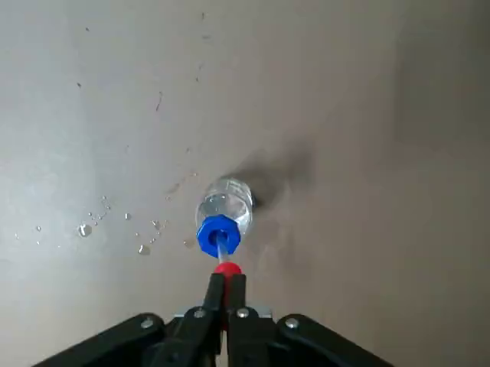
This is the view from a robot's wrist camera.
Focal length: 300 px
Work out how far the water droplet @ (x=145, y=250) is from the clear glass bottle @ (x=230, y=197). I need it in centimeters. 15.1 centimeters.
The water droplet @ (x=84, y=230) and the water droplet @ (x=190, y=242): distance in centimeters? 12.8 centimeters.
